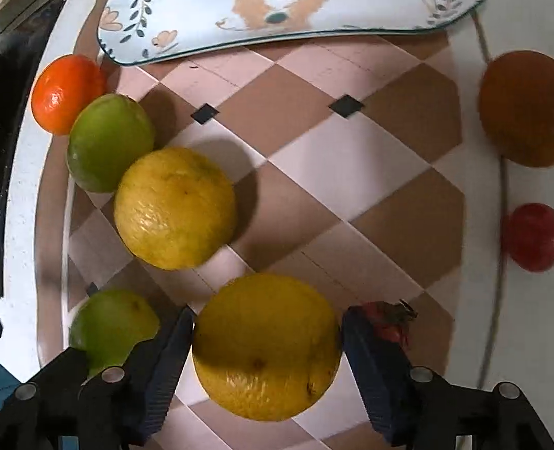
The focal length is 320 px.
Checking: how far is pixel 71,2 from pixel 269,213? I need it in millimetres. 389 mm
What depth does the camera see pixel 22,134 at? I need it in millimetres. 255 mm
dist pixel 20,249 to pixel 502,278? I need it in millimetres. 383 mm
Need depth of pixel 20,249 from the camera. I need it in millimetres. 238 mm
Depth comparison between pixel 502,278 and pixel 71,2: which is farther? pixel 71,2
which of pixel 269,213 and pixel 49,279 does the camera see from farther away pixel 49,279
